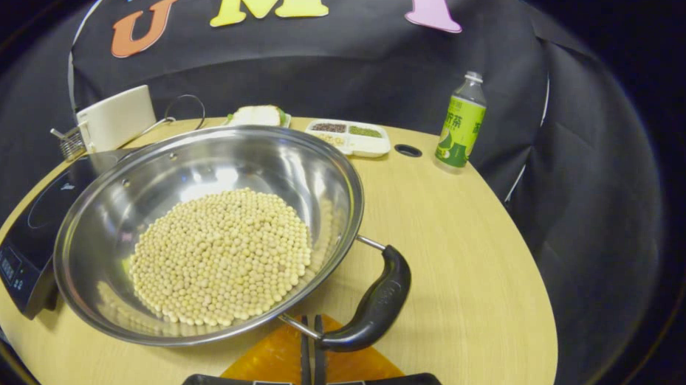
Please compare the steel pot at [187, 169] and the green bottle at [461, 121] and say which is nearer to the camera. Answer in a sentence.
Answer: Between the steel pot at [187, 169] and the green bottle at [461, 121], the one closer to the camera is the steel pot.
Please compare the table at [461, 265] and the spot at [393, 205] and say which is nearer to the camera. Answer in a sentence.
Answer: Between the table at [461, 265] and the spot at [393, 205], the one closer to the camera is the table at [461, 265].
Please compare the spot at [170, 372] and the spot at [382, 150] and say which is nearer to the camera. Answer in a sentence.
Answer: Between the spot at [170, 372] and the spot at [382, 150], the one closer to the camera is the spot at [170, 372].
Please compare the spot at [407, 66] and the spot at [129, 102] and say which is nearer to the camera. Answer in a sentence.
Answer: Between the spot at [407, 66] and the spot at [129, 102], the one closer to the camera is the spot at [129, 102].
